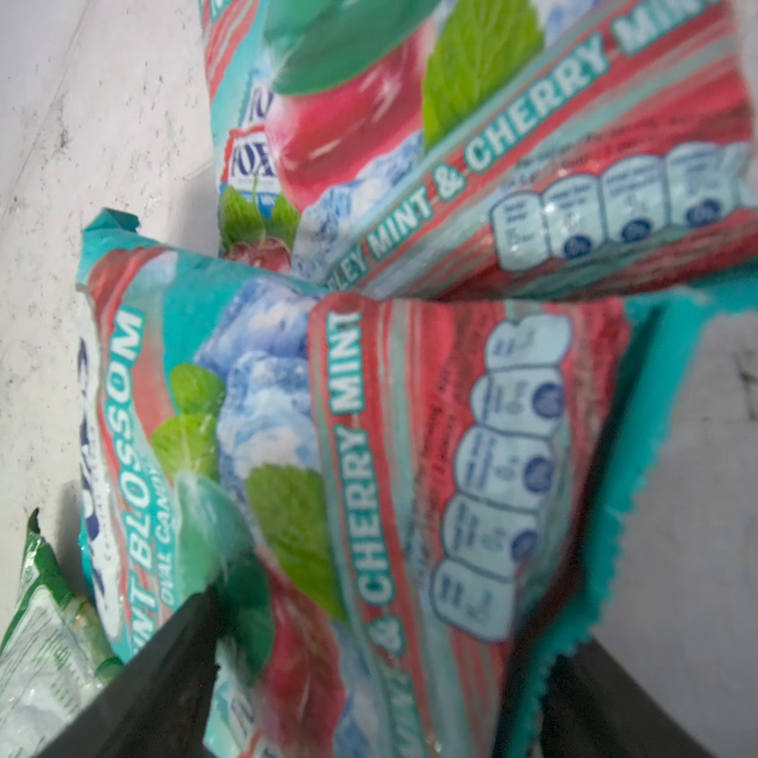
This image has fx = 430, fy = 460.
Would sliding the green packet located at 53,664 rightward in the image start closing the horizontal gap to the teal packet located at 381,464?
yes
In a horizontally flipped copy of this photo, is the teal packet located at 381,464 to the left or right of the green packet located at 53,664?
left
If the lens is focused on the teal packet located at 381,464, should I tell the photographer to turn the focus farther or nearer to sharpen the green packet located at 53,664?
farther
